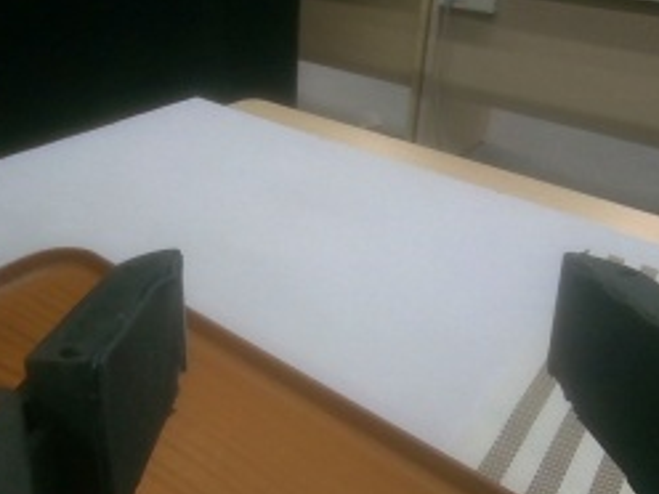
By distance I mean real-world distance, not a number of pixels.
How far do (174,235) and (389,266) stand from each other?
0.169m

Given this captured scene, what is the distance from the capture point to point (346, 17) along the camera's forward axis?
5.975ft

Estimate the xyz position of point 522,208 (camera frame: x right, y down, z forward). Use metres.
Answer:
(0.167, -0.034, 0.506)

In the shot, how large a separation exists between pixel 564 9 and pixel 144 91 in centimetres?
119.5

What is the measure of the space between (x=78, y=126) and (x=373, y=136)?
34.8cm

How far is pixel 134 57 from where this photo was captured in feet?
2.339

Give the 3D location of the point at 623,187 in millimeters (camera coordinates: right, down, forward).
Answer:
(1133, -231, 2250)

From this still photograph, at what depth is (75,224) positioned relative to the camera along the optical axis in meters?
0.455

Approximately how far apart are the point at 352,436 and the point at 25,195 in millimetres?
370

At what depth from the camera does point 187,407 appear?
0.972 feet

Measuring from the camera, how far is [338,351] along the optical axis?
34.8cm

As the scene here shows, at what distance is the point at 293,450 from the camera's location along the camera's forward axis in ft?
0.906

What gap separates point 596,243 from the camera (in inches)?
18.14

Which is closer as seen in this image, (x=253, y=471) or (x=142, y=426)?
(x=142, y=426)

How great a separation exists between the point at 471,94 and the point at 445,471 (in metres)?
1.610

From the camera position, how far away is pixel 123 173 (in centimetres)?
53.3

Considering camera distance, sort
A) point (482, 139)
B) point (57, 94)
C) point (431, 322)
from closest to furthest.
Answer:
point (431, 322) → point (57, 94) → point (482, 139)

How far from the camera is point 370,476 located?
0.264m

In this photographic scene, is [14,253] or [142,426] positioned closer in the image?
[142,426]

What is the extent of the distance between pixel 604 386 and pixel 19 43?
665mm

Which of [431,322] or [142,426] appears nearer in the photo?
[142,426]

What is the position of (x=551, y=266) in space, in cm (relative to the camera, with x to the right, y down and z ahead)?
(16.4, 1.5, 43.1)

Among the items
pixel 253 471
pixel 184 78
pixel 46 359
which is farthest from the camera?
pixel 184 78
